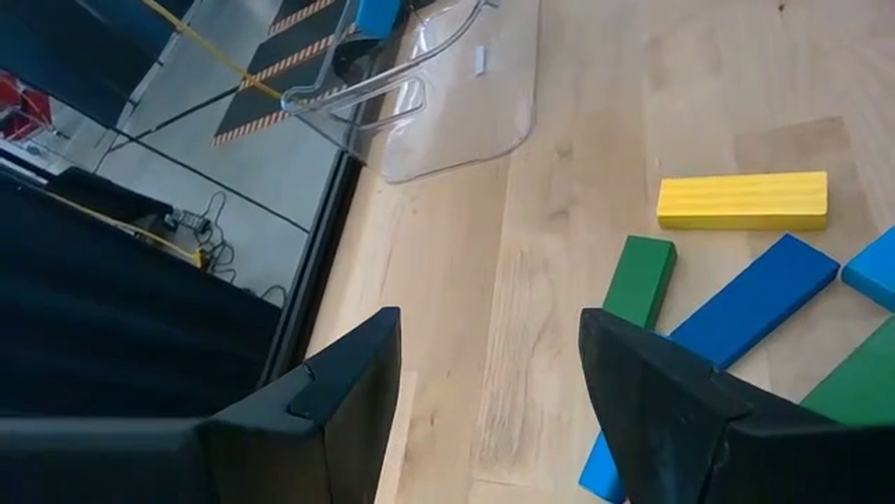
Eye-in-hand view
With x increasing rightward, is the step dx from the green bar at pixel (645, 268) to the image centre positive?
no
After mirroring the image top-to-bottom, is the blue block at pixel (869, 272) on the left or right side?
right
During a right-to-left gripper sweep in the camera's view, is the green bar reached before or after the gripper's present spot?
before
